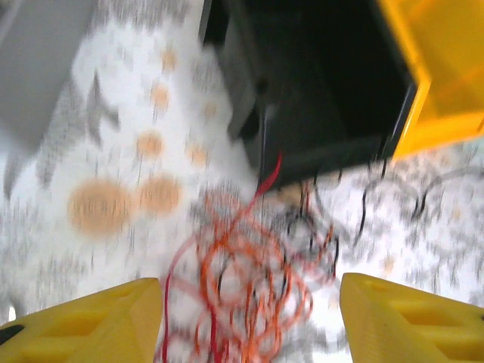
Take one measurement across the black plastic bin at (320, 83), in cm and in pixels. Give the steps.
True size ~ 12.8 cm
Edge pixels: (230, 96), (398, 51)
Apparent size = sqrt((398 - 230)**2 + (96 - 51)**2) = 174 px
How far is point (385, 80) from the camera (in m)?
0.217
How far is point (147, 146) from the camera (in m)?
0.223
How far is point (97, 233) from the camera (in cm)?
19.9
